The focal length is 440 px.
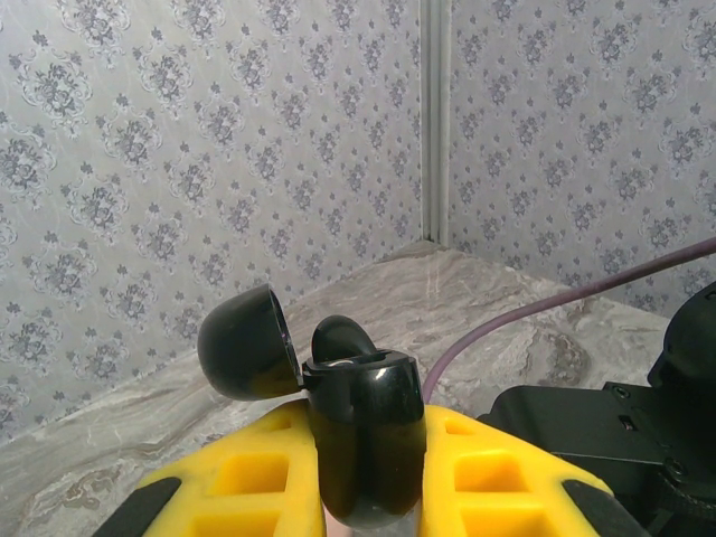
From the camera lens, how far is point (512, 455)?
0.225 feet

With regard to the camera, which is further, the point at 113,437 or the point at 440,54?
the point at 440,54

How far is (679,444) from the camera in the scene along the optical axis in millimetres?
167

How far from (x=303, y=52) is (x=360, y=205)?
27.5cm

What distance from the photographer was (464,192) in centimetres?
88.9

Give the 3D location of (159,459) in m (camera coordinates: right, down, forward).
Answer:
(-0.218, 0.203, 0.464)

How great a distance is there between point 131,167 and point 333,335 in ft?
1.732

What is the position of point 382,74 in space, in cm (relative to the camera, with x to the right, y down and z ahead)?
(3.2, -33.8, 75.9)

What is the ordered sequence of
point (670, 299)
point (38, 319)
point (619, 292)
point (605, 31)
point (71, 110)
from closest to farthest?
1. point (71, 110)
2. point (38, 319)
3. point (605, 31)
4. point (670, 299)
5. point (619, 292)

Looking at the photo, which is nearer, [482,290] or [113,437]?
[113,437]

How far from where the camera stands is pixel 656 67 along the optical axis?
588 millimetres

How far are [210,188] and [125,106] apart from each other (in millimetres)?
142

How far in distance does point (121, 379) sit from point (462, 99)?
0.730 meters

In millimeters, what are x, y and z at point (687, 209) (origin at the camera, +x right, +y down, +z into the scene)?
(462, -85, 619)

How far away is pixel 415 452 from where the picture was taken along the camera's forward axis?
73 mm

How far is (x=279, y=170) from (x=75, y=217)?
28.0 centimetres

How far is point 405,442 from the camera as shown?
0.071 m

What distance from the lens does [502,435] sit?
75mm

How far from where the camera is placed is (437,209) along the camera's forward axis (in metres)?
0.935

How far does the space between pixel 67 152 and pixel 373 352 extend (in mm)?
527

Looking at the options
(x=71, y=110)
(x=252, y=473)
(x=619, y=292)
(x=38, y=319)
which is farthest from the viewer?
(x=619, y=292)

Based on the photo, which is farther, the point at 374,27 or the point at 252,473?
the point at 374,27

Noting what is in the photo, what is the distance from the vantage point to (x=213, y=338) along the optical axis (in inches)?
3.10
